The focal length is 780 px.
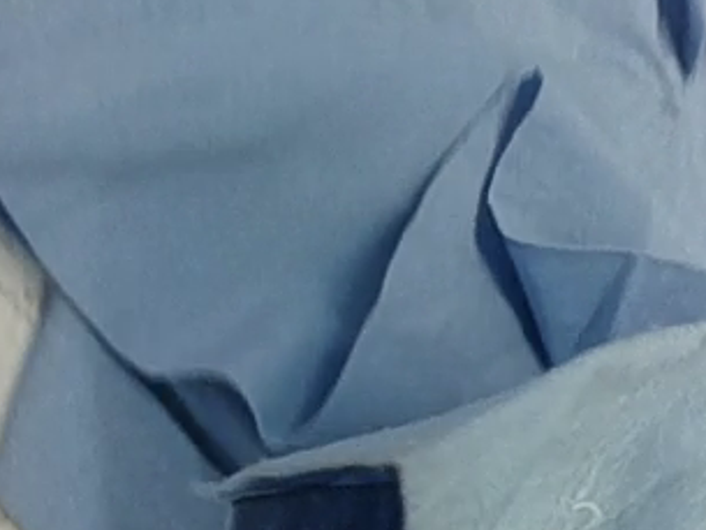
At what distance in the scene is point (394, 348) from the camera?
6.81 inches

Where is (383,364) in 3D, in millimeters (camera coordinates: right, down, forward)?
(6, 22, 169)

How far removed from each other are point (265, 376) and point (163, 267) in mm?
31

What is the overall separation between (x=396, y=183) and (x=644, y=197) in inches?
3.47

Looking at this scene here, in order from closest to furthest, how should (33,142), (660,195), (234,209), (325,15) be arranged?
(33,142)
(234,209)
(325,15)
(660,195)

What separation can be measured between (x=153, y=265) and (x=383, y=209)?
0.06m

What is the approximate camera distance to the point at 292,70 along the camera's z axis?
0.18m

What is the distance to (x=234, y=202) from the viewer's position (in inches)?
6.79

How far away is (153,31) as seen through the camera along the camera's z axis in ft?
0.56

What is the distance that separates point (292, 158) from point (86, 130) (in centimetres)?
5.0

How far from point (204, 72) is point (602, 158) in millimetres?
120

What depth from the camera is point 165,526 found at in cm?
16.5

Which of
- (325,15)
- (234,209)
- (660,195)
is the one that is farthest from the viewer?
(660,195)

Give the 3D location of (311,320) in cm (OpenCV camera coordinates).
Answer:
(-0.9, 1.3, 17.6)

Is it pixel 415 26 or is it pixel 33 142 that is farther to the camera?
pixel 415 26

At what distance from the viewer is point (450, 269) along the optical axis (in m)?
0.19

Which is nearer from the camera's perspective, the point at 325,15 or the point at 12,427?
the point at 12,427

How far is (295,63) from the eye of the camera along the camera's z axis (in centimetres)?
18.2

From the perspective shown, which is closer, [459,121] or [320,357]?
[320,357]

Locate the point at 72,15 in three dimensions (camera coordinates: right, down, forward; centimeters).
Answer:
(-6.4, -5.5, 16.2)

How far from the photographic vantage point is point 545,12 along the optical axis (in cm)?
22.6

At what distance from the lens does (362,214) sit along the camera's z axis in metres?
0.19

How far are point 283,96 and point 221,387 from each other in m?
0.07
